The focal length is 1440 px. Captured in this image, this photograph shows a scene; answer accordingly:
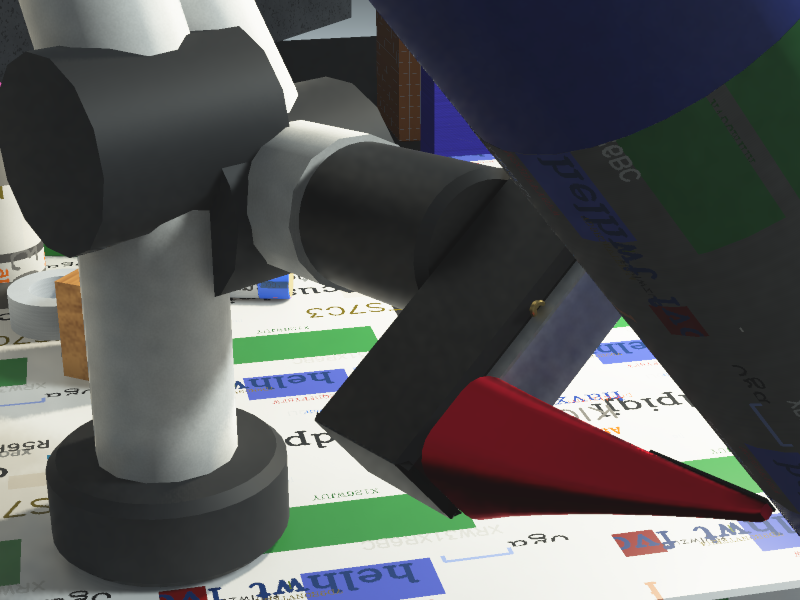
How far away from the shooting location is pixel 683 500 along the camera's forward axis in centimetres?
31.3

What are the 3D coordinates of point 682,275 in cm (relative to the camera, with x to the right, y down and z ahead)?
(4.7, -0.4, 24.0)

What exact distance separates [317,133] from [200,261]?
0.207 feet

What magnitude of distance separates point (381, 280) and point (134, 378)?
0.124 meters

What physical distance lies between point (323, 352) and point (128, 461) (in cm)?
20.6

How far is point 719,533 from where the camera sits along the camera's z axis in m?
0.562

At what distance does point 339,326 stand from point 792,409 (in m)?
0.503

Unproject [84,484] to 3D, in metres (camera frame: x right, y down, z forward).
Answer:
(-0.116, 0.068, 0.529)

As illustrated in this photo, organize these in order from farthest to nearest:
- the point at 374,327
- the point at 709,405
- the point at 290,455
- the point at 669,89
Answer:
the point at 374,327
the point at 290,455
the point at 709,405
the point at 669,89

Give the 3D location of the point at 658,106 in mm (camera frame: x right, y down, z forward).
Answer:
(39, -29, 215)

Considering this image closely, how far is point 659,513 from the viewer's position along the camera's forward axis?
0.320 m

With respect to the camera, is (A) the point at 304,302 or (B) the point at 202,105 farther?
(A) the point at 304,302

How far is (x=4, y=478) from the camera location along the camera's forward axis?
604mm

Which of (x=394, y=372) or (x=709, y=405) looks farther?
(x=394, y=372)

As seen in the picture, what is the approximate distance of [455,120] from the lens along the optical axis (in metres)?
1.754

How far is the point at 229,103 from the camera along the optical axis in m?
0.489

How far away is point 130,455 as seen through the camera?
1.729 feet

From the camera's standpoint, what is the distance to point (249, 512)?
530 millimetres

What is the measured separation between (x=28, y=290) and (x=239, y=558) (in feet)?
0.903

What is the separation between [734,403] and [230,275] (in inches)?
10.58

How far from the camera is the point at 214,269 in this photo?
512 millimetres

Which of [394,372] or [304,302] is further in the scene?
[304,302]

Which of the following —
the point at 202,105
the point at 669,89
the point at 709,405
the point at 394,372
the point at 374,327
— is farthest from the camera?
the point at 374,327
